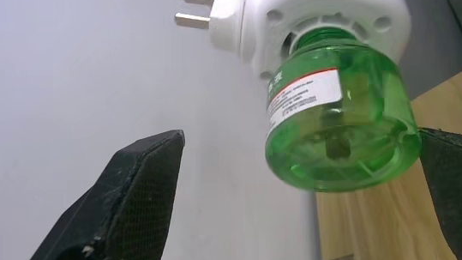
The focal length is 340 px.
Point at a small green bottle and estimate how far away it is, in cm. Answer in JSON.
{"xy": [344, 135], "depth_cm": 8.9}
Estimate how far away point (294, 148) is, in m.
0.094
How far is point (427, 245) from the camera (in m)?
0.371
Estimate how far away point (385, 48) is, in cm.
11.7
